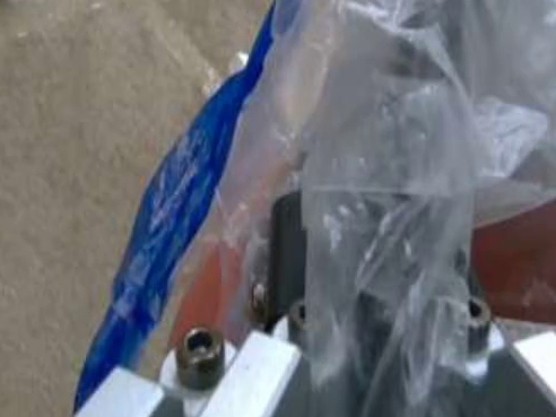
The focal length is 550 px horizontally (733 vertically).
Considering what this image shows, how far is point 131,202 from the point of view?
1.740 feet

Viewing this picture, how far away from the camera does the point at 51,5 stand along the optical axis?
0.610 metres

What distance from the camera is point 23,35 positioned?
1.860ft

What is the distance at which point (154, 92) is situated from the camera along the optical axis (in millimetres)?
621

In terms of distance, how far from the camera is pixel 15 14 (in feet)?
1.889

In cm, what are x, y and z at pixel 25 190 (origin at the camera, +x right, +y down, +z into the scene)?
(-21.6, -1.2, 48.2)

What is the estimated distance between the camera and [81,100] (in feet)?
1.850

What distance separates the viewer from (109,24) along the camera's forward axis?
64.0cm

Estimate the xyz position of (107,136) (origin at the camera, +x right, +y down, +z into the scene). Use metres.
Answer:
(-0.169, -0.055, 0.557)

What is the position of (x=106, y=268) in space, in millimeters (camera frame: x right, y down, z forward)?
(-147, 38, 485)

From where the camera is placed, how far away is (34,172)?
0.495 meters

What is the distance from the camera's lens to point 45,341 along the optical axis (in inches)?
16.85
